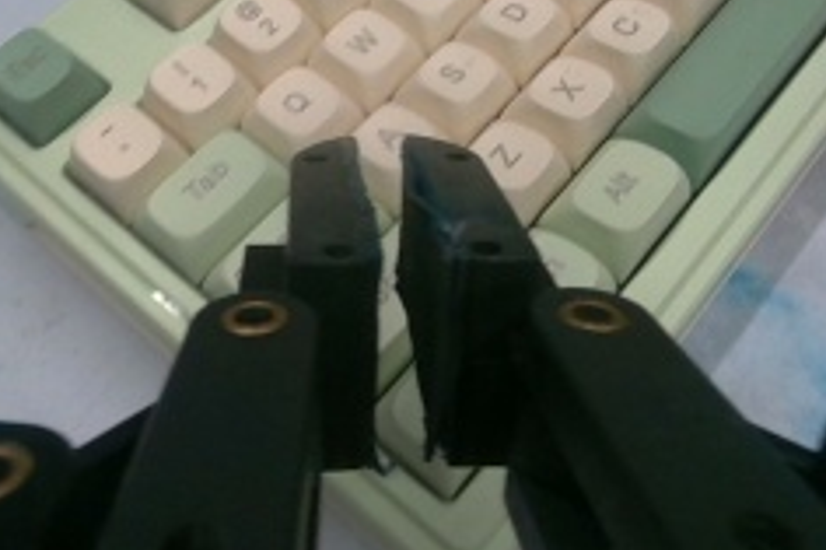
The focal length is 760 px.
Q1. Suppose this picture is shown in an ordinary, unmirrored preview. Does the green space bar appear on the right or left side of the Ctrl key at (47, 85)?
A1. right

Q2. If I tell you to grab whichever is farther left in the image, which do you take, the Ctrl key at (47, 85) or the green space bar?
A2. the Ctrl key

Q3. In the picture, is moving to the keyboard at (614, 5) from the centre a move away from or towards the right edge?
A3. towards

